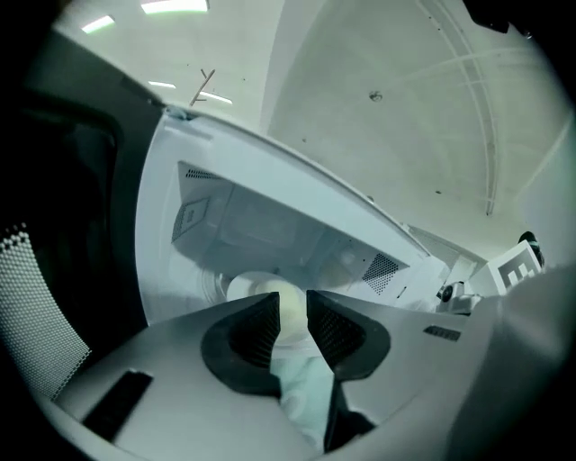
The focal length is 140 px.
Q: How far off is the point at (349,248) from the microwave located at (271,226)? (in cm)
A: about 20.2 centimetres
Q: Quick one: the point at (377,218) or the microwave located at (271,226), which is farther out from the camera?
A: the microwave located at (271,226)
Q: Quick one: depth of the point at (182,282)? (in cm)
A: about 15.4 centimetres
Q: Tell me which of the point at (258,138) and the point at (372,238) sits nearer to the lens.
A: the point at (258,138)
